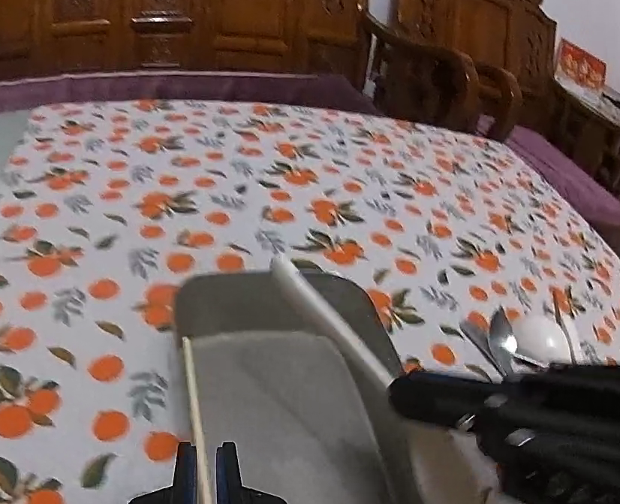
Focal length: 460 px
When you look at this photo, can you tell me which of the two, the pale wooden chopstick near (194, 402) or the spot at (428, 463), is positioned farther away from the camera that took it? the pale wooden chopstick near (194, 402)
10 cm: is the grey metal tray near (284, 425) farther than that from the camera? yes
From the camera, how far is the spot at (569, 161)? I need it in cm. 136.6 cm
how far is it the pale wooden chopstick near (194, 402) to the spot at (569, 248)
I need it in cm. 55.7 cm
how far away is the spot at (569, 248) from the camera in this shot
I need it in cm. 58.0 cm
